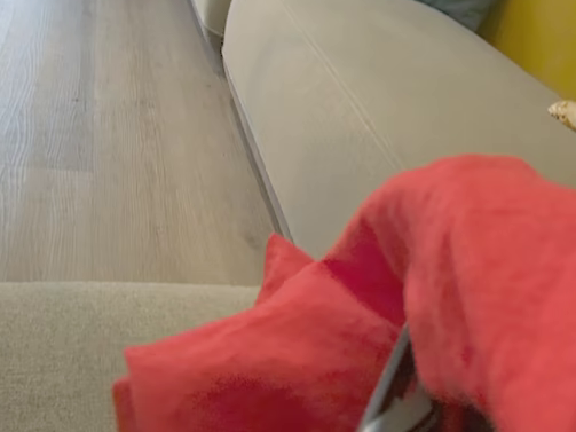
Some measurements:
- How much further away from here is pixel (146, 33) than pixel (22, 67)? Round it.
- Approximately 0.3 metres.
- what is distance of pixel (36, 47) to the camera
Round it.
- Approximately 1.5 metres.
- From where the camera stands, is pixel (88, 39) or pixel (491, 126) closer?
- Pixel (491, 126).
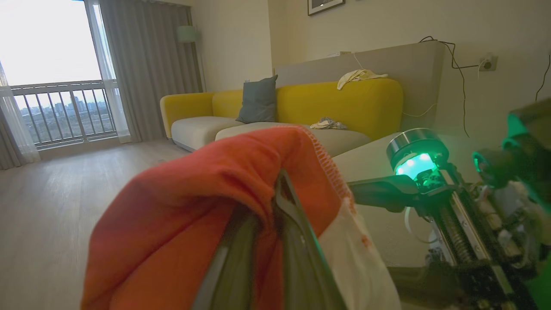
- How much further away from here is pixel (141, 41) than pixel (66, 226)? Round it.
- Approximately 2.0 metres.
- what is distance of pixel (443, 63) to the camera
Round it.
- Approximately 1.4 metres.
- From where the camera stands, is pixel (248, 124) or pixel (37, 153) closer?
- Pixel (248, 124).
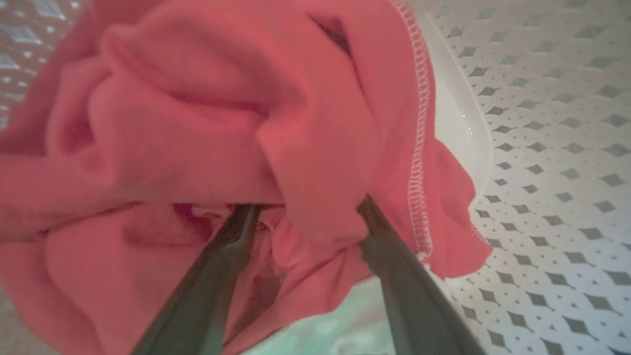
- what is distance of pixel (537, 315) to the camera
Round it.
- Approximately 0.1 metres.
- From where the camera stands, is pixel (442, 135) or pixel (526, 258) closer?
- Pixel (526, 258).
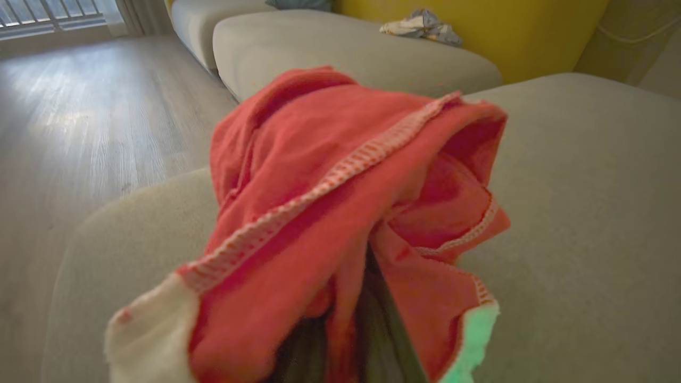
- what is distance of pixel (612, 234) to the camera
Round it.
- Approximately 0.2 metres.
- From where the camera stands, is pixel (496, 186) or pixel (56, 124) closer?
- Pixel (496, 186).
